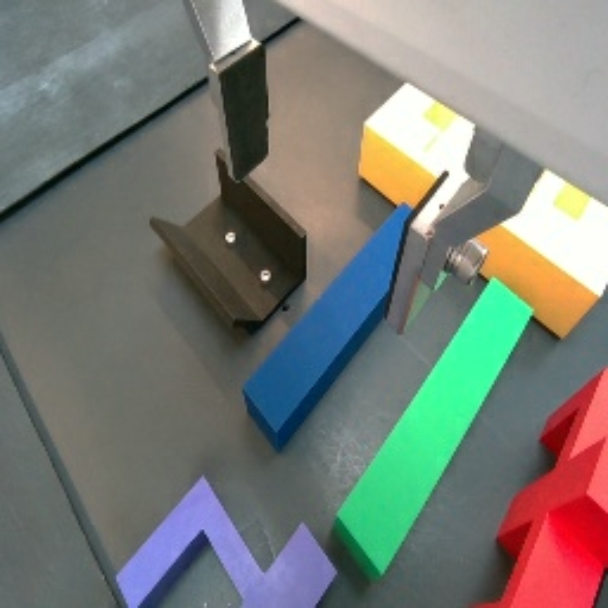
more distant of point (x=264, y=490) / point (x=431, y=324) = point (x=431, y=324)
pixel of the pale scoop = Not in this picture.
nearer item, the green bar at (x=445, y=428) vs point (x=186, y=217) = green bar at (x=445, y=428)
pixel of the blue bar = (x=345, y=324)
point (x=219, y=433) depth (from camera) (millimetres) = 289
